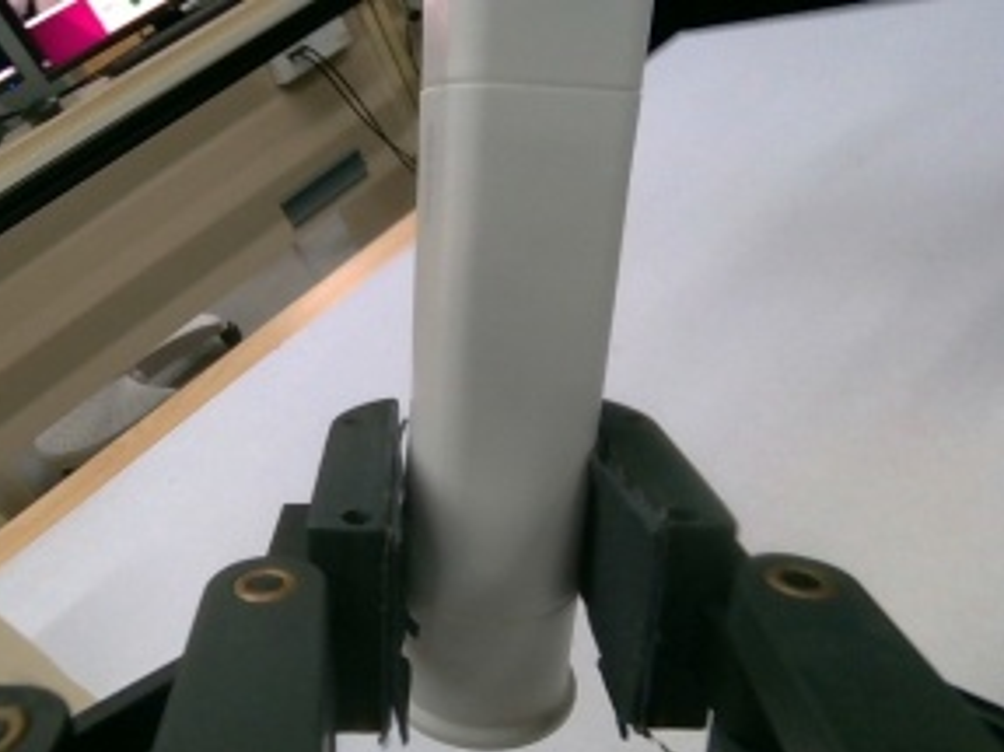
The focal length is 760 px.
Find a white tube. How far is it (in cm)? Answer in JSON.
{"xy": [533, 78], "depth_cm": 7.6}
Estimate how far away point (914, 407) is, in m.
0.229
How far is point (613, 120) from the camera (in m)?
0.078
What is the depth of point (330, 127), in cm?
152.6
